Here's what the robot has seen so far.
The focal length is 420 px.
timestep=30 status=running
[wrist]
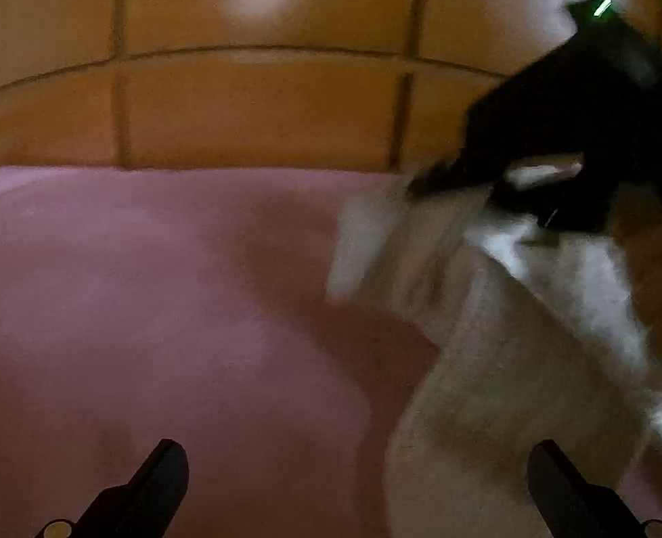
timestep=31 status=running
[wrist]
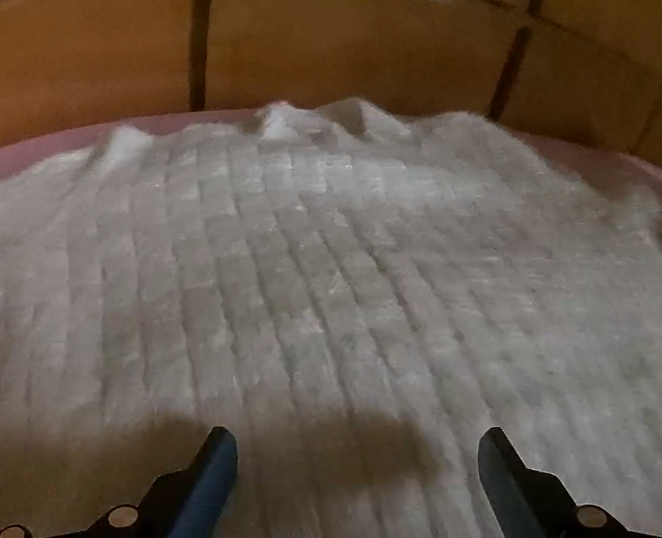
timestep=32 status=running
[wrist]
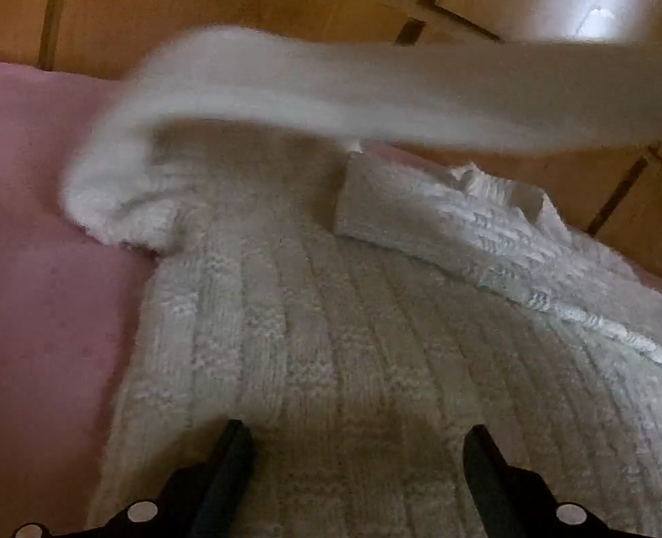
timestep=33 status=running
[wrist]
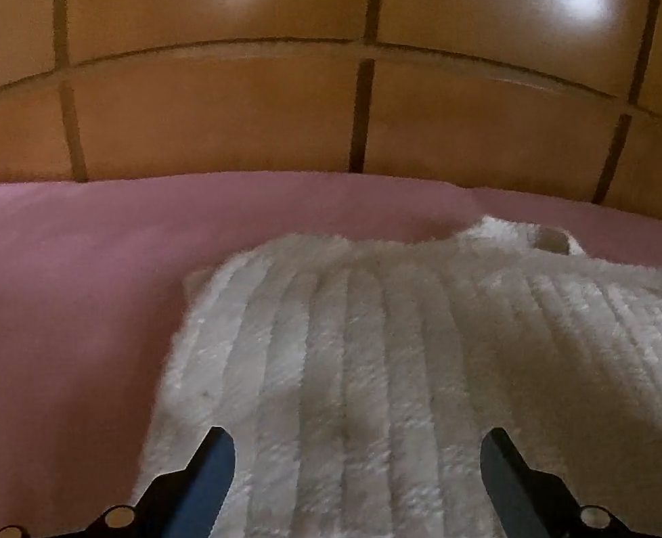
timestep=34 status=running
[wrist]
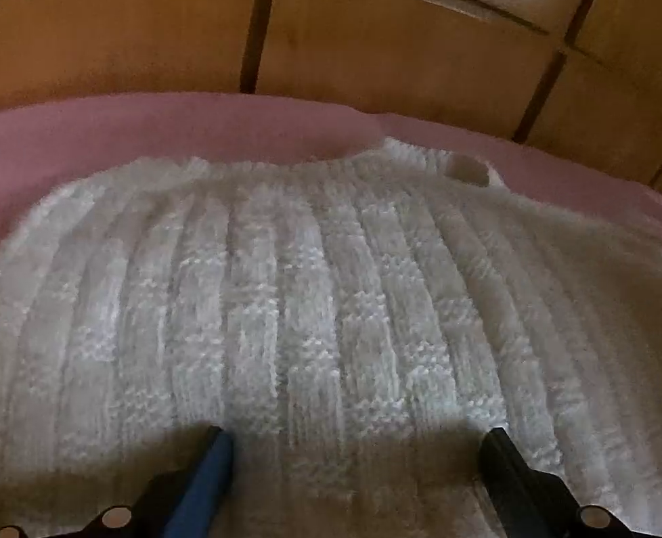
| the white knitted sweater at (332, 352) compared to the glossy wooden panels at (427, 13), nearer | The white knitted sweater. |
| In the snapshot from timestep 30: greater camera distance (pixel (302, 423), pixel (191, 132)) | Pixel (191, 132). |
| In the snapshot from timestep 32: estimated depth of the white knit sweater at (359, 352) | 16.5 cm. |
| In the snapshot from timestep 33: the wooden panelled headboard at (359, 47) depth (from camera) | 41.8 cm. |
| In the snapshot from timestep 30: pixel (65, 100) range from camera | 42.7 cm. |
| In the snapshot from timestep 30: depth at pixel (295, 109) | 46.9 cm. |
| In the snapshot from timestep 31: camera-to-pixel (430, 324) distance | 17.6 cm. |
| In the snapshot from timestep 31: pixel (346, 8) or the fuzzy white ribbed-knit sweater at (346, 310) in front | The fuzzy white ribbed-knit sweater at (346, 310). |
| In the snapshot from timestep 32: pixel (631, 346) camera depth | 22.9 cm. |
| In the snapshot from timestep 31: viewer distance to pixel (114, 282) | 17.6 cm. |
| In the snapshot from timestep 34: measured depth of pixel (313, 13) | 37.2 cm. |
